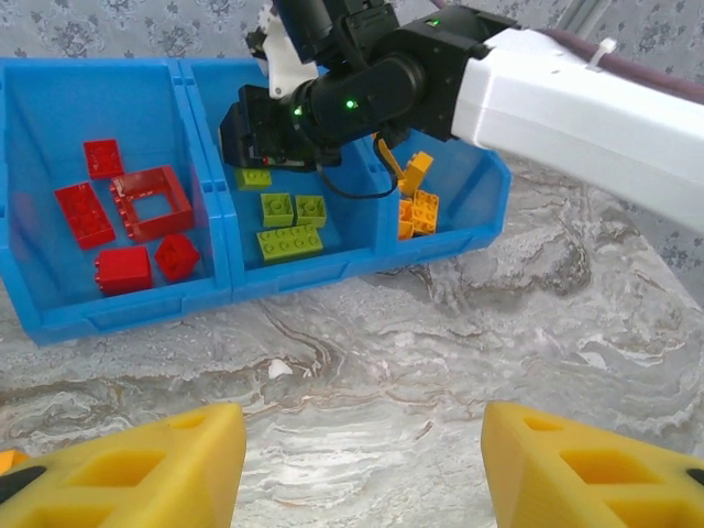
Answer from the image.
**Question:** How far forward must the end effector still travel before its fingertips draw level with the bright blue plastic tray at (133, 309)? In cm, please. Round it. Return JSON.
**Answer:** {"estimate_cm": 23}

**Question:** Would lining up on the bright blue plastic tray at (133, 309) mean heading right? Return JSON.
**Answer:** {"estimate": false}

